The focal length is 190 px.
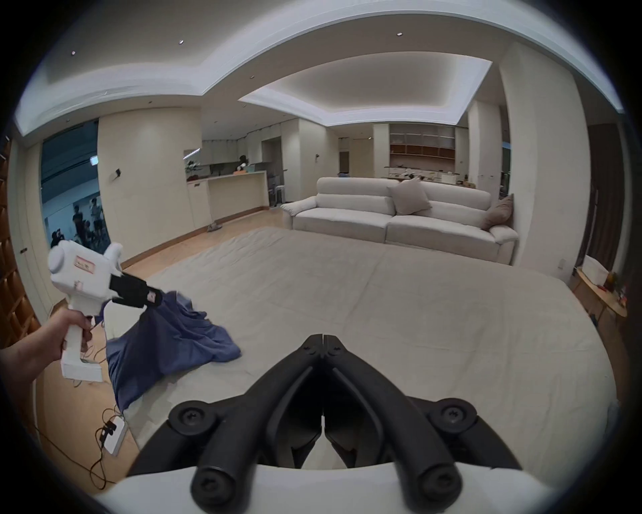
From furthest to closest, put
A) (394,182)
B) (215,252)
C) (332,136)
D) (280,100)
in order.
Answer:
(332,136) → (280,100) → (394,182) → (215,252)

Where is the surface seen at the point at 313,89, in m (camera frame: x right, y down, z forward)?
(-0.135, -3.356, 2.833)

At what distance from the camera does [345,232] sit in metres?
2.027

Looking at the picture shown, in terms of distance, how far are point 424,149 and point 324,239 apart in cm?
527.9

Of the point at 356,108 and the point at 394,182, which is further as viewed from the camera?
the point at 356,108

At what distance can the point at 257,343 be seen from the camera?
0.397m

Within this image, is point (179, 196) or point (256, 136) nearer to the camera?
point (179, 196)

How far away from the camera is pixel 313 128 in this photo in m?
4.725

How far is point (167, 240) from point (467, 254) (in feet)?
13.160

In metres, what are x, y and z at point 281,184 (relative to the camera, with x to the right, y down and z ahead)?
(-1.195, -2.224, 5.459)

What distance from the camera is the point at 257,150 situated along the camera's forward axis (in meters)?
5.111

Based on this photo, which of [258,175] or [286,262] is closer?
[286,262]

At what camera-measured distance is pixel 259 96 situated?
2710mm

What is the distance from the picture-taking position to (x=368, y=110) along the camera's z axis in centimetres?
424.0

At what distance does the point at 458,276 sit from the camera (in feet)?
1.987

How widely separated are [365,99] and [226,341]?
505.3 centimetres

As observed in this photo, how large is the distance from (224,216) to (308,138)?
3.155m

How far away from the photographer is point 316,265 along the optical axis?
750 millimetres

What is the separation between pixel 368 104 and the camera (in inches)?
143.94

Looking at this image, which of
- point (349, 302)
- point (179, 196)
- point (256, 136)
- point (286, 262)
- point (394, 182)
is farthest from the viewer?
point (256, 136)

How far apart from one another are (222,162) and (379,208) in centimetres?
567.9

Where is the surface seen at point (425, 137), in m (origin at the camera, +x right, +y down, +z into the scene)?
(2.964, -3.363, 4.141)

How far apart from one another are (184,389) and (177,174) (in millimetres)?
3356
